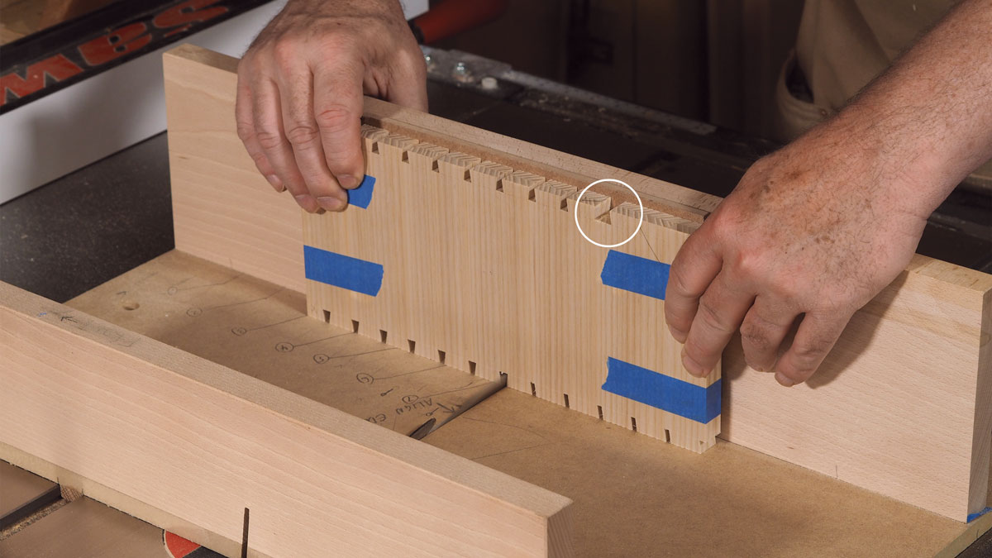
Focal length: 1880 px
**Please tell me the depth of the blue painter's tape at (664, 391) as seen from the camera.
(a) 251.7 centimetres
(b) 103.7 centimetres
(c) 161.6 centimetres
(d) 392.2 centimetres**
b

